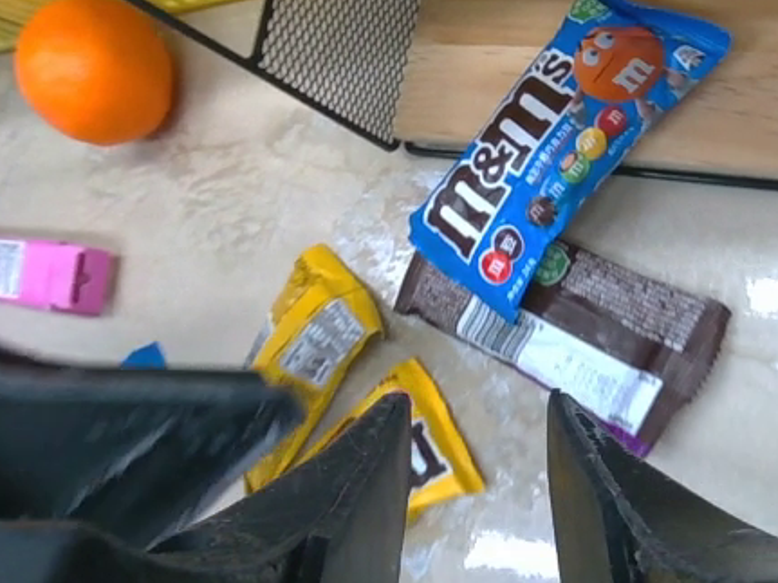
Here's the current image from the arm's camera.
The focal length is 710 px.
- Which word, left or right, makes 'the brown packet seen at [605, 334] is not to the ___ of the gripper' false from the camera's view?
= right
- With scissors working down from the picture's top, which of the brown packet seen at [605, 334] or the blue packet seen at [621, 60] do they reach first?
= the blue packet
